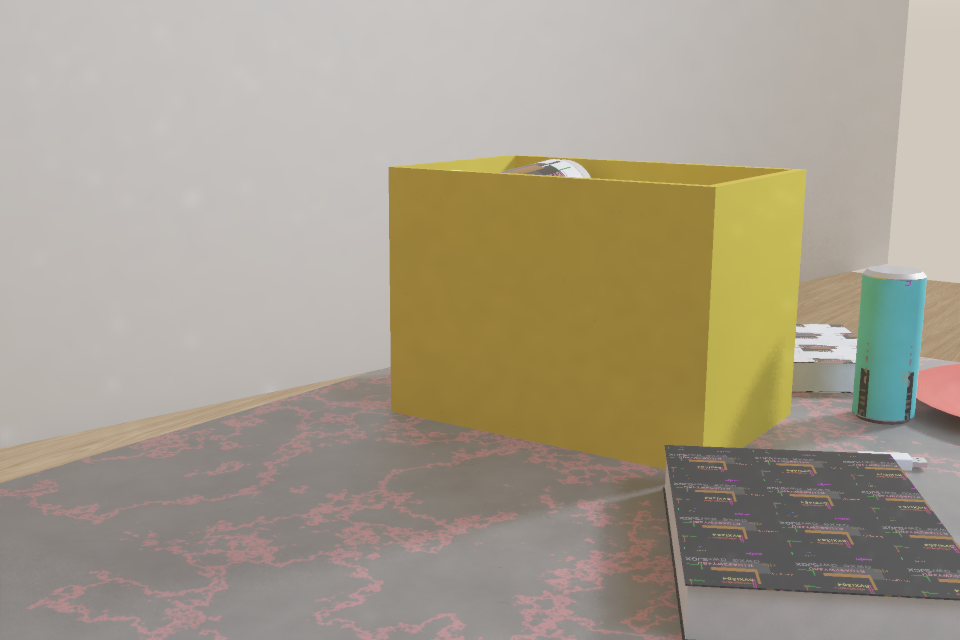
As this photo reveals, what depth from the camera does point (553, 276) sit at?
906mm

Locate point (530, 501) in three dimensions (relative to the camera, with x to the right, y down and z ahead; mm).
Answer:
(36, 130, 812)

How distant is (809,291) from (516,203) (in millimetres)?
4289

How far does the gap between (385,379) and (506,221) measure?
28.0cm

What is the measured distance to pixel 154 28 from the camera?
9.565 ft

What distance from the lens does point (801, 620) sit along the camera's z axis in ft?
1.976

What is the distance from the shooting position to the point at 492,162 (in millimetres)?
1098

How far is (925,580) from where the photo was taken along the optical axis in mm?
609

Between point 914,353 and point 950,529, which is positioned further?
point 914,353

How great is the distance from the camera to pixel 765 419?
970 mm

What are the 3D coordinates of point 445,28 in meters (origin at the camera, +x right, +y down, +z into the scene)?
(-0.108, -0.914, 3.559)

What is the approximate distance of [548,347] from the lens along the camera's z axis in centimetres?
92.0

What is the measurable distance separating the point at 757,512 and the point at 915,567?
4.12 inches

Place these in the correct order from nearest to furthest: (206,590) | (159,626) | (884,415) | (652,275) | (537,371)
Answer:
1. (159,626)
2. (206,590)
3. (652,275)
4. (537,371)
5. (884,415)

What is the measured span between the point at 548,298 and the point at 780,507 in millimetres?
276

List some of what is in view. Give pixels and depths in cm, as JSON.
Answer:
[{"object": "can", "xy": [889, 344], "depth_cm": 97.9}]

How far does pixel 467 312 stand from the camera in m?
0.960
